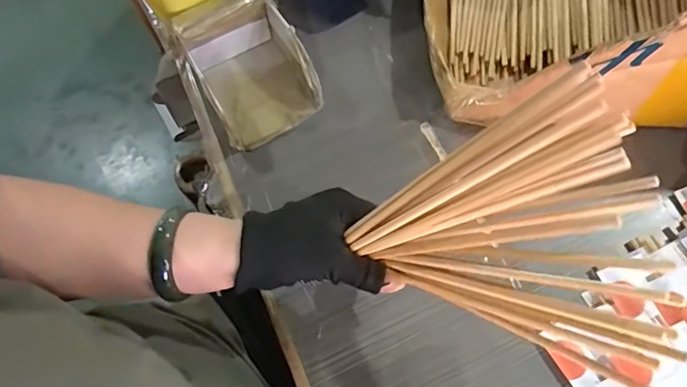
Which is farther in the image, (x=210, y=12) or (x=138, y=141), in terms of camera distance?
(x=138, y=141)

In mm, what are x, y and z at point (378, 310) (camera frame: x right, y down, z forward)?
(30, 100, 416)

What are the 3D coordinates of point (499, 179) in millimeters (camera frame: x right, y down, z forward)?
(99, -9, 301)

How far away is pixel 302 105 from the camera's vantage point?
50.9 centimetres

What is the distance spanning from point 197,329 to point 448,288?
22.6 cm

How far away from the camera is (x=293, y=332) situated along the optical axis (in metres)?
0.414

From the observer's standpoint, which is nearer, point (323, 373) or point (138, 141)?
point (323, 373)

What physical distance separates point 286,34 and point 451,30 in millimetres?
177

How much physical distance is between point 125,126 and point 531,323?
115.7 centimetres

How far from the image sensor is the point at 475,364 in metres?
0.392

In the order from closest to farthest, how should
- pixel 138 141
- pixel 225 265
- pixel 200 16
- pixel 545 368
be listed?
pixel 225 265, pixel 545 368, pixel 200 16, pixel 138 141

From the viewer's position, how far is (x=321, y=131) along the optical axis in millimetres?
499

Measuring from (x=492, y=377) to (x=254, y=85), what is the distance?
1.212 feet

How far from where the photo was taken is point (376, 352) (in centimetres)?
40.0

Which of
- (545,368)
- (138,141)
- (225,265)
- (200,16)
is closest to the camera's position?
(225,265)

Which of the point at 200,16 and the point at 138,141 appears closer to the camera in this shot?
the point at 200,16

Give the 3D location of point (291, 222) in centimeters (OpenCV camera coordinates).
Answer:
(-3.7, 2.1, 35.5)

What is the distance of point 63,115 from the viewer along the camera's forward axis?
123.8 cm

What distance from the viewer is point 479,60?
50.3cm

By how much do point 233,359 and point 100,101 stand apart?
1.097 m

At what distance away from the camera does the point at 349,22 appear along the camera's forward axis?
56.1 cm

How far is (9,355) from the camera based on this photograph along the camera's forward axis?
0.227 meters

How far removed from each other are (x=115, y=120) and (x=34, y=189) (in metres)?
0.950
